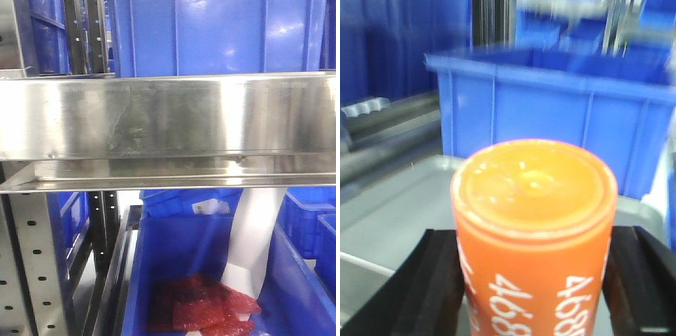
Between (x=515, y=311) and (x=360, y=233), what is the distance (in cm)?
34.4

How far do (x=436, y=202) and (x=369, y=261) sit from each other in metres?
0.122

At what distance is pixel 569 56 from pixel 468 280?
0.737 m

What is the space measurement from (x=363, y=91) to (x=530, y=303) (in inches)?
34.01

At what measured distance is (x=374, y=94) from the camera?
2.876ft

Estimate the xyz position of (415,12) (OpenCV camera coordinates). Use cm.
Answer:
(-21.7, -36.9, 82.6)

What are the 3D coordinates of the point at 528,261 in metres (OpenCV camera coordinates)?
(0.005, 0.021, 0.079)

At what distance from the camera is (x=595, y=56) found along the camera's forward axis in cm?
74.7

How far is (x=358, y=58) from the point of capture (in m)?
0.806

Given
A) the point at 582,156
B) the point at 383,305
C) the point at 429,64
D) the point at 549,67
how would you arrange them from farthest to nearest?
the point at 549,67 > the point at 429,64 > the point at 582,156 > the point at 383,305

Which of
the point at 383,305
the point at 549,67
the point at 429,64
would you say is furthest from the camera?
the point at 549,67

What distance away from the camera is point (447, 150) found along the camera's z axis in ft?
1.833

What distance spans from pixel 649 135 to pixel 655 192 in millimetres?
118

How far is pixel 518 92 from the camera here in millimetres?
473

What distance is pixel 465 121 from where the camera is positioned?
526mm

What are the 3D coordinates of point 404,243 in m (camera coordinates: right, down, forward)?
(-0.109, 0.079, 0.378)

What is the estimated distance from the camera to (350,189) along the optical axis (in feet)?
1.614

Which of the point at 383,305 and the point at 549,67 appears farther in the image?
the point at 549,67

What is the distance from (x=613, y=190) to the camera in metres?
0.089

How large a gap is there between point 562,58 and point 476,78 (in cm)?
34.9

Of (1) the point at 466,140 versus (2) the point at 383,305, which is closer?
(2) the point at 383,305

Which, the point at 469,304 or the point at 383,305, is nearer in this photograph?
the point at 383,305

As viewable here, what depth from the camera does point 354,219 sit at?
16.11 inches
